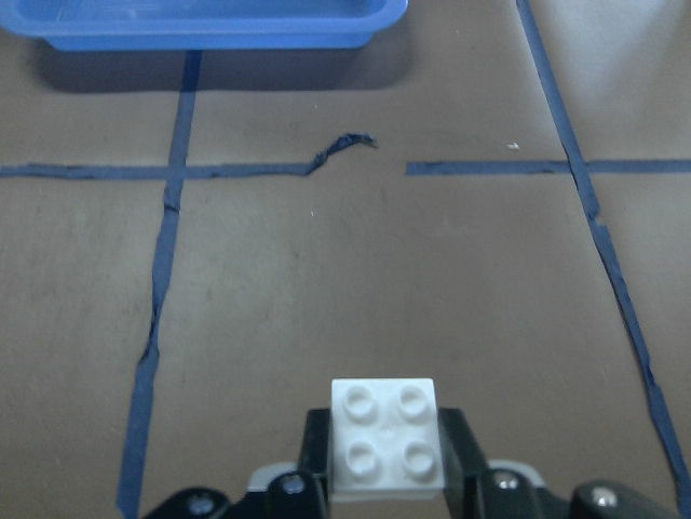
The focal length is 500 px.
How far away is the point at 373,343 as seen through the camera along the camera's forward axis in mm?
245

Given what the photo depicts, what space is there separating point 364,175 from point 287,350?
114 mm

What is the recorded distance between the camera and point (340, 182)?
29.2 centimetres

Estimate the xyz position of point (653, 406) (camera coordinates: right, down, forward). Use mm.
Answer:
(142, 71, 234)

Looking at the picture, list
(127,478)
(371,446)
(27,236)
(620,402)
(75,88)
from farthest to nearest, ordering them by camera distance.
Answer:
(75,88) → (27,236) → (620,402) → (127,478) → (371,446)

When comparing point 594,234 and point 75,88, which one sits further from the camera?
point 75,88

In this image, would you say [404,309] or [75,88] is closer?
[404,309]

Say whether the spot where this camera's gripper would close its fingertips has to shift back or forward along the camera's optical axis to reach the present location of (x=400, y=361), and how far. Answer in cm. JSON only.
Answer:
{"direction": "forward", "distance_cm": 8.1}

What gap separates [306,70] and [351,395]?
0.25 meters

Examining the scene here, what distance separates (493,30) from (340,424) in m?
0.32

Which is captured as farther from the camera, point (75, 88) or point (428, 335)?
point (75, 88)

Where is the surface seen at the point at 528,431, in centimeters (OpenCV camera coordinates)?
(8.0, 8.0, 22.7)

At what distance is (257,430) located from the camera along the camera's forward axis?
22.4 centimetres

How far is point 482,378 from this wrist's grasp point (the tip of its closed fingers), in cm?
9.4

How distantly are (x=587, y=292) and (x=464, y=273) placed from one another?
0.213 ft

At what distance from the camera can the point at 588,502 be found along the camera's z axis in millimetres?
100

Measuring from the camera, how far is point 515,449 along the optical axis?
0.22 m

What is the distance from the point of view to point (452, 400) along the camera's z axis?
233 mm

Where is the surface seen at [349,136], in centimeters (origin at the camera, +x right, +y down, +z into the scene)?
(-0.2, -7.3, 30.8)

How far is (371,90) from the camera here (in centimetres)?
32.9

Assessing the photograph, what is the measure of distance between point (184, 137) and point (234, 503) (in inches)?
9.79

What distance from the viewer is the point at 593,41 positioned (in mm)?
360

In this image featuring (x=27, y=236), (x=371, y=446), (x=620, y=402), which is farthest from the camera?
(x=27, y=236)

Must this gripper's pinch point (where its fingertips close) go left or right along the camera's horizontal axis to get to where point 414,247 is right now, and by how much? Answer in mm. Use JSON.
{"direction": "right", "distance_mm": 23}

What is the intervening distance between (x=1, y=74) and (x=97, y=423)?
0.25m

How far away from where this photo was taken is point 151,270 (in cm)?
26.1

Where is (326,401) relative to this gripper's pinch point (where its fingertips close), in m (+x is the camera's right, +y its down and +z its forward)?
(-0.023, 0.007, 0.071)
